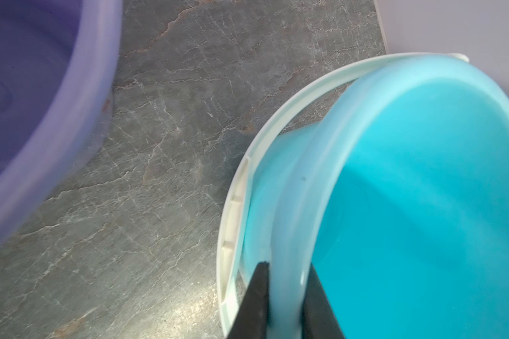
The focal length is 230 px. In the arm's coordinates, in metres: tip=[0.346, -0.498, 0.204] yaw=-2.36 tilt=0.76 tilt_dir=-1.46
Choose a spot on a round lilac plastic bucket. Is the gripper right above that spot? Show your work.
Round lilac plastic bucket: pixel (24, 70)
Where the gripper would land: (197, 211)
Offset right in the picture ≈ -0.142 m
Offset up in the picture ≈ 0.121 m
Picture right, in the arm's axes = (cos(yaw), sin(yaw)) = (cos(-2.36), sin(-2.36)) = (-0.710, -0.704)
Picture up, in the arm's axes = (-sin(yaw), cos(yaw)) = (0.704, -0.710)
Move = offset right × picture right + offset up × picture up = -0.142 × (-0.710, -0.704) + 0.121 × (0.704, -0.710) = (0.186, 0.014) m
New position = tip + move = (0.346, -0.498) + (0.186, 0.014) = (0.532, -0.484) m
Distance to move = √(0.186² + 0.014²) = 0.187 m
Lined up (within 0.02 m)? 0.187 ≥ 0.02, so no
